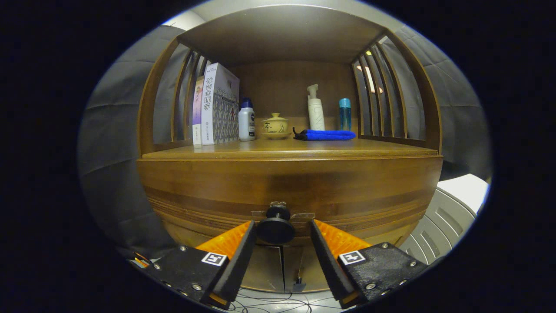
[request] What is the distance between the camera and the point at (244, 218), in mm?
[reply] approx. 163mm
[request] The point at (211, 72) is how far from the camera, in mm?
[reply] approx. 246mm
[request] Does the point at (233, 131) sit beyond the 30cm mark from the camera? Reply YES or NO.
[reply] YES
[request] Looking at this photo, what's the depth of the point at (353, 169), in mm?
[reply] approx. 143mm
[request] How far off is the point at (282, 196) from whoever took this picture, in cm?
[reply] approx. 15.5cm
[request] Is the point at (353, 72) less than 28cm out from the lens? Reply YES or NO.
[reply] NO
